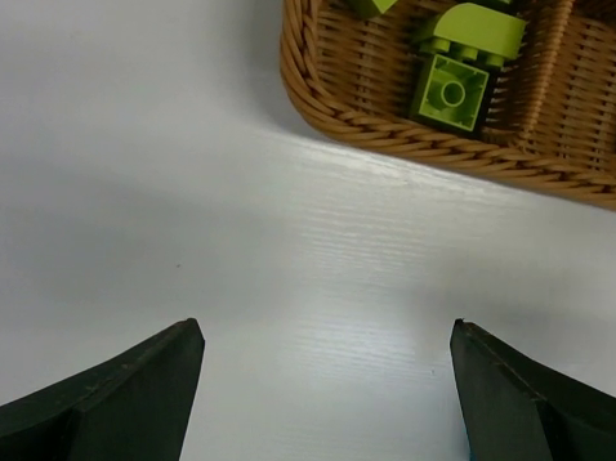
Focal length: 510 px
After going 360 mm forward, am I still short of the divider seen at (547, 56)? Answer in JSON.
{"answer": false}
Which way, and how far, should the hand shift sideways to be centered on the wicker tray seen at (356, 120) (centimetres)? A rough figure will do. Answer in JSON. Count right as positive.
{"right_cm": 1}
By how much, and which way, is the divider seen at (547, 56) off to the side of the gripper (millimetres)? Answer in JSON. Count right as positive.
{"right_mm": 103}
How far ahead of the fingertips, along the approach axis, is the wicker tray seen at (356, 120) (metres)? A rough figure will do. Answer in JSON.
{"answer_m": 0.12}
